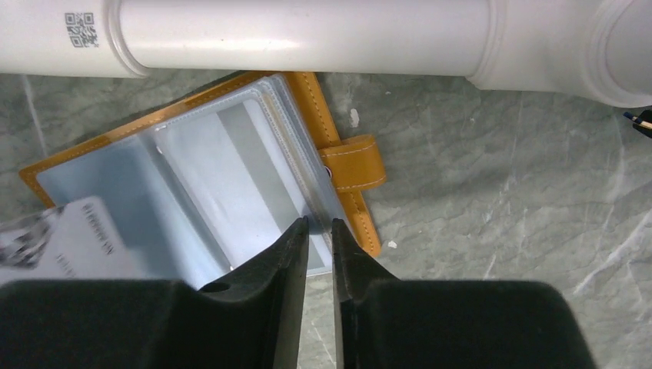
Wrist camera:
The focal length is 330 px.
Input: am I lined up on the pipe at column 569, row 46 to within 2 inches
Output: No.
